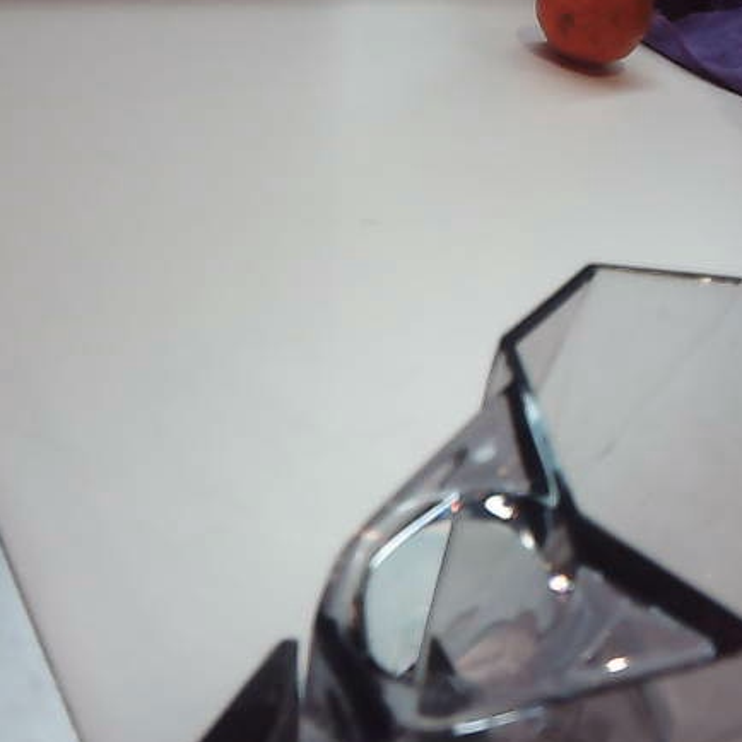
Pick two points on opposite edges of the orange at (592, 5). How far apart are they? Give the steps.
Physical size ≈ 7.4 cm
Edges: (537, 5), (652, 5)
Apparent size = 652 - 537 = 115 px
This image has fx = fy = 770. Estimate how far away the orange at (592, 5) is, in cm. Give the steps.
Depth = focal length · physical size / apparent size = 770 · 7.4 / 115 = 49.5 cm
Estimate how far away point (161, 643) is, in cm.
17.0
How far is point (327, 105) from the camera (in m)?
0.396
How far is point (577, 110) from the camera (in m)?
0.476
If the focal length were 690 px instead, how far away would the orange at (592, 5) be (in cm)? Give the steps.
Depth = focal length · physical size / apparent size = 690 · 7.4 / 115 = 44.4 cm
